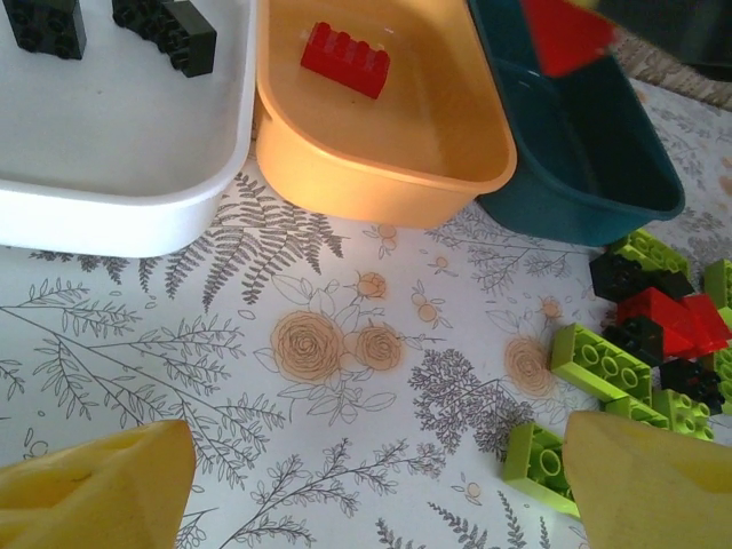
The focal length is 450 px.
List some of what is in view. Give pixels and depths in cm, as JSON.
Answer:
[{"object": "green brick", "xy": [538, 463], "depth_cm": 23.3}]

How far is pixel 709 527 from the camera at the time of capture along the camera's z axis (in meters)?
0.055

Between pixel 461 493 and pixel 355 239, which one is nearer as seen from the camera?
pixel 461 493

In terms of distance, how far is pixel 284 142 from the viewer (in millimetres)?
225

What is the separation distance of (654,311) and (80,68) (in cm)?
40.8

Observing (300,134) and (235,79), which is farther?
(235,79)

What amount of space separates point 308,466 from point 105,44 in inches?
11.14

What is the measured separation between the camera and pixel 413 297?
280mm

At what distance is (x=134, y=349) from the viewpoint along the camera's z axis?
20.6cm

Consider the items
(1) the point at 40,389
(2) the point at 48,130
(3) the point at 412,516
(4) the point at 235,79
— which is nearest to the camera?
(1) the point at 40,389

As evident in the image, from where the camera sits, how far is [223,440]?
0.662 ft

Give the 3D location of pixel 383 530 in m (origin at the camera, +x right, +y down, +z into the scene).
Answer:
(0.006, 0.120, 0.209)

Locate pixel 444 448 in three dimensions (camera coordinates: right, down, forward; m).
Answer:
(0.040, 0.094, 0.240)

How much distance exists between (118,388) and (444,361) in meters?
0.171

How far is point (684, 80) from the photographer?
24.39 inches

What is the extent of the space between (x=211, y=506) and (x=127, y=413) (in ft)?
0.177

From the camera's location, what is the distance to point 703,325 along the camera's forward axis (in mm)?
329

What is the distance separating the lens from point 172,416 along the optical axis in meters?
0.199
